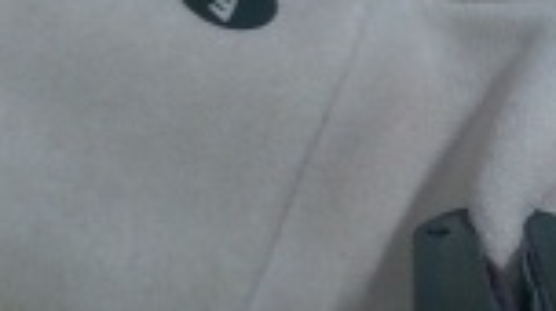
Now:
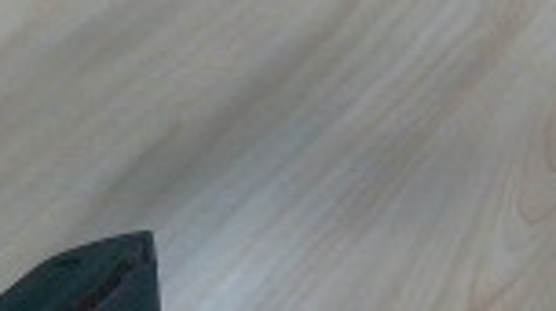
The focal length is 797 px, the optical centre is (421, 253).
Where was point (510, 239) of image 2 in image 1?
out of view
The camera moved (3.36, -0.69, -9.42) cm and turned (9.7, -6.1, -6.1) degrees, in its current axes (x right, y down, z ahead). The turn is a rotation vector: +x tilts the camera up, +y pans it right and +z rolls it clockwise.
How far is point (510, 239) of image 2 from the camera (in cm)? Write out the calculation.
In image 1: out of view, so can't triangulate
Estimated depth ≈ 28.0 cm
